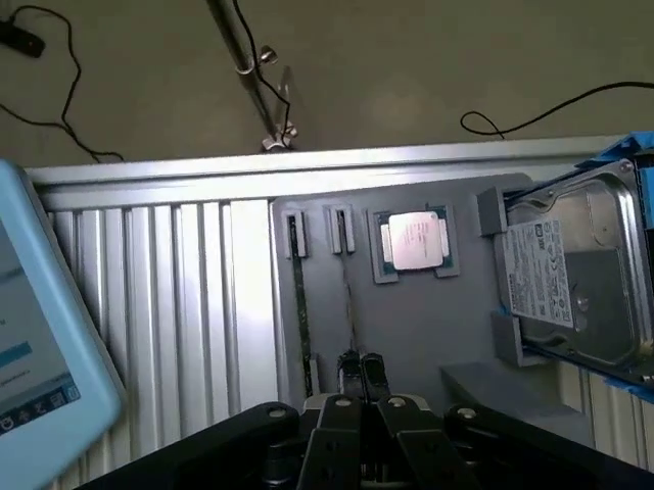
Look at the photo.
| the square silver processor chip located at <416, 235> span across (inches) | 1.6 |
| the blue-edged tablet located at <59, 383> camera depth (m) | 0.278 |
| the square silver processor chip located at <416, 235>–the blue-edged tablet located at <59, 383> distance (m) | 0.275 |
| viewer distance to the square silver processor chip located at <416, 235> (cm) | 30.2 |
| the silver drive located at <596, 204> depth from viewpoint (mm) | 188 |
